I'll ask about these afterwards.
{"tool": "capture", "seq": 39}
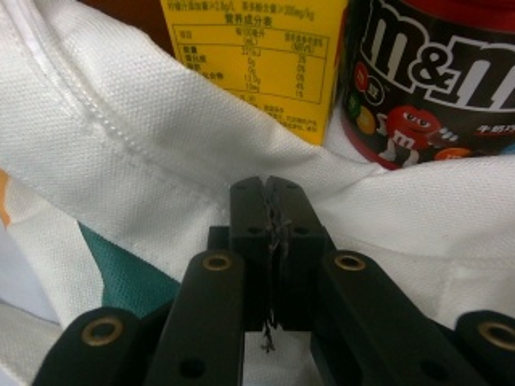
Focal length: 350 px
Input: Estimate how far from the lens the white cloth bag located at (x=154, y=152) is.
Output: 9.2 cm from the camera.
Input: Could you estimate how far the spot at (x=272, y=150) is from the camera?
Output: Roughly 9.5 cm.
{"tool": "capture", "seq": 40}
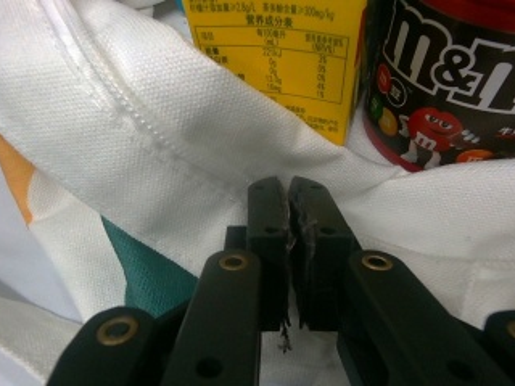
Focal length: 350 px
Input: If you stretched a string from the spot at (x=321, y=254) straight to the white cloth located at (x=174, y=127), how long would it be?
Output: Roughly 4.7 cm.
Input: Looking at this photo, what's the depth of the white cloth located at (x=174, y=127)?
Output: The white cloth located at (x=174, y=127) sits about 8.7 cm away.
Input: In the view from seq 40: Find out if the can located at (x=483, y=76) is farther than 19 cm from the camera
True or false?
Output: false
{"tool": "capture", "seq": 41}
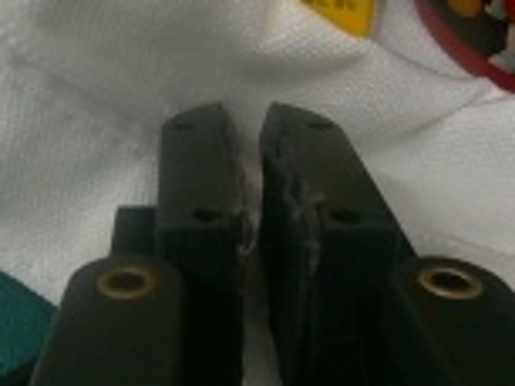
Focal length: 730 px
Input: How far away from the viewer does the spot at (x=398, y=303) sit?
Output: That's 6.5 cm.
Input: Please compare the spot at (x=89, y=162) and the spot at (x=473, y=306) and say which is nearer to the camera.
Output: The spot at (x=473, y=306).
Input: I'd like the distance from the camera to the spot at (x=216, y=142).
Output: Approximately 8.3 cm.
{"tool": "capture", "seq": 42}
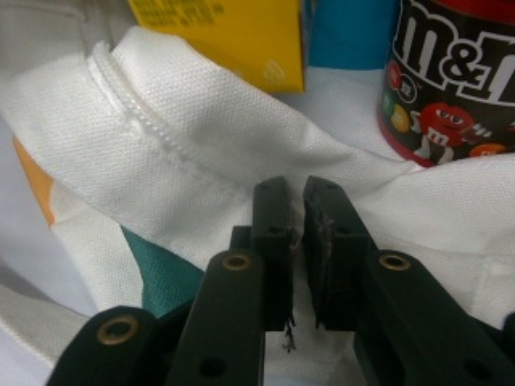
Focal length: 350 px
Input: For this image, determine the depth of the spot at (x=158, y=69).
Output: That's 8.9 cm.
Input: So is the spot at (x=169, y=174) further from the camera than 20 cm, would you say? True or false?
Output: false
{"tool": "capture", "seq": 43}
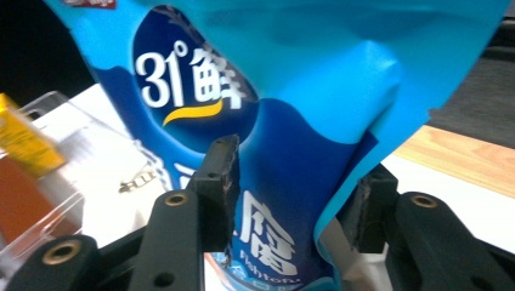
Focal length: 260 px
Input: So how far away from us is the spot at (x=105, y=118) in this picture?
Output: Estimated at 49.0 cm.
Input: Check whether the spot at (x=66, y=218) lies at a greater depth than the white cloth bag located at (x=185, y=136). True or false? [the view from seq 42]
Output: true
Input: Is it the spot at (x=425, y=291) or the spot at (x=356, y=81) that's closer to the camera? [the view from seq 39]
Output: The spot at (x=425, y=291) is nearer the lens.
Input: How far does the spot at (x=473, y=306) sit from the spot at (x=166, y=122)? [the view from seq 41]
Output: Looks like 4.5 cm.
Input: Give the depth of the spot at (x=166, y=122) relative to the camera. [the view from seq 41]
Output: 9.3 cm.
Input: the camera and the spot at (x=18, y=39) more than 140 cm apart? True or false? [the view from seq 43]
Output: false
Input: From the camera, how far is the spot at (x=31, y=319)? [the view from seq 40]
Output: Depth: 9.3 cm.
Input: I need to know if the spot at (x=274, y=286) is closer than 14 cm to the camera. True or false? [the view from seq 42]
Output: true
